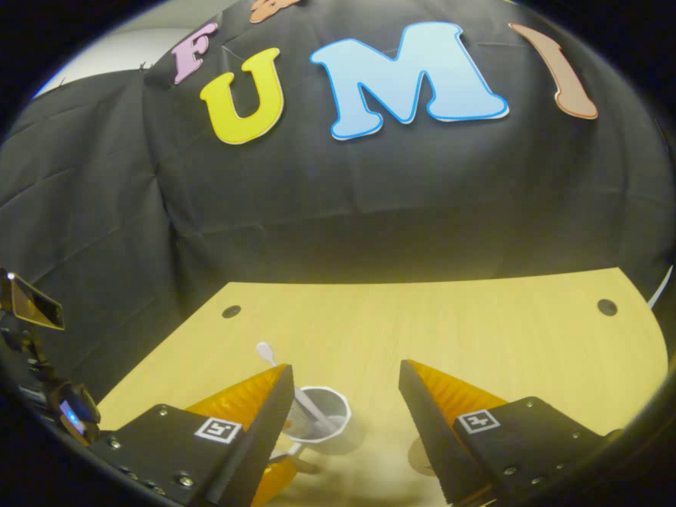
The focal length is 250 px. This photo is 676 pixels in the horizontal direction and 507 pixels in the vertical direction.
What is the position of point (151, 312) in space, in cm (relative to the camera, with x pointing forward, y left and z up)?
(75.3, 72.8, -23.9)

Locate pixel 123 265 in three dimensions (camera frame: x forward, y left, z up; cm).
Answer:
(68.5, 79.9, -2.2)

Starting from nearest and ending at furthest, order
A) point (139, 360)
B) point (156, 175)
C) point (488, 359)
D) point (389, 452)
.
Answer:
1. point (389, 452)
2. point (488, 359)
3. point (139, 360)
4. point (156, 175)

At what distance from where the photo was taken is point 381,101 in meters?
0.422

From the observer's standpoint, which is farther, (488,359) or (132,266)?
(132,266)

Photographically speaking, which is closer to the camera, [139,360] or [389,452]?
[389,452]

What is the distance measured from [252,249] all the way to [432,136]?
0.596 meters

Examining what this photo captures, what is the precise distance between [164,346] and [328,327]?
1.414 ft

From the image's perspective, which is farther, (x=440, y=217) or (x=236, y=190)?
(x=236, y=190)

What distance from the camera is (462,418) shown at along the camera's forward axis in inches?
2.56

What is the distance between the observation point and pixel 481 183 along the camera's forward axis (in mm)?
417

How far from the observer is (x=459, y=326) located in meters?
0.368

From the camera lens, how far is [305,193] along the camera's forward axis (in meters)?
0.592

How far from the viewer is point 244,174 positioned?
641 millimetres

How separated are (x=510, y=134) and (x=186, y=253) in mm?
1120

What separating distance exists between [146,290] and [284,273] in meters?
0.597

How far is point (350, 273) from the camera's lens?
63.3cm

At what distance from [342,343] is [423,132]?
47.1cm

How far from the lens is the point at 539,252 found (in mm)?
417

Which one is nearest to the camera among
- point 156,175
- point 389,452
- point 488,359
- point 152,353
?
point 389,452

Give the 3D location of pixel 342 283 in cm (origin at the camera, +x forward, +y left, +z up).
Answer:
(65.1, -1.3, -8.6)

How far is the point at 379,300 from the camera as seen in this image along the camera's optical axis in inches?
20.17
